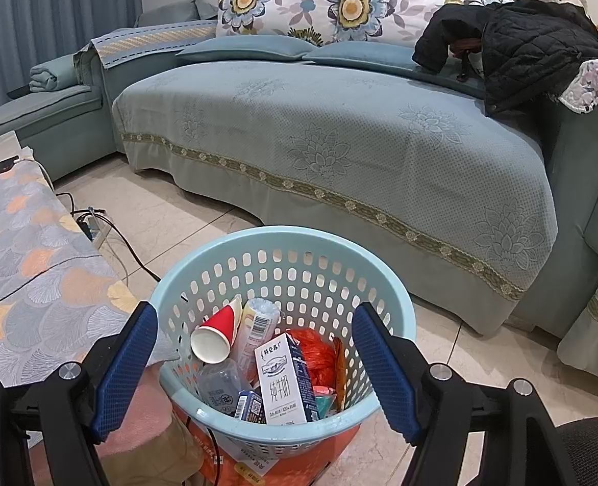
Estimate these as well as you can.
### Give the pixel coordinates of the crumpled red bag.
(316, 353)

### Is the basket near (282, 238) farther from the camera than the point at (51, 386)? Reply YES or NO.
YES

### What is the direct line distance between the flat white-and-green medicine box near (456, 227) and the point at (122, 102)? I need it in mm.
no flat white-and-green medicine box in view

### Where in the image can you see a white milk carton?
(282, 381)

